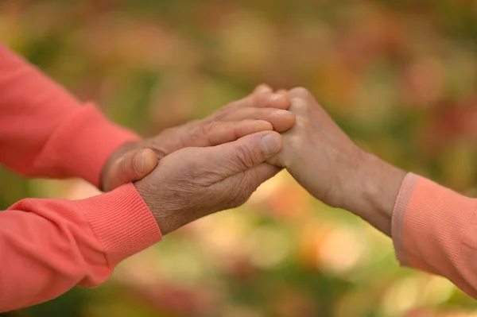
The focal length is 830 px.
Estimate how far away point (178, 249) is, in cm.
101.5
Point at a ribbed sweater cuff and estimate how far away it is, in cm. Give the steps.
Position in the image: (121, 222)
Endpoints: (97, 195), (144, 248)
Apparent size = √((144 − 97)² + (248 − 195)²) = 71 px
Real size ≈ 6.2 cm
Depth = focal length × real size ÷ apparent size = 830 × 6.2 ÷ 71 = 72.5 cm
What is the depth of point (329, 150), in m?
0.820
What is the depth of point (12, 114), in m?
0.857
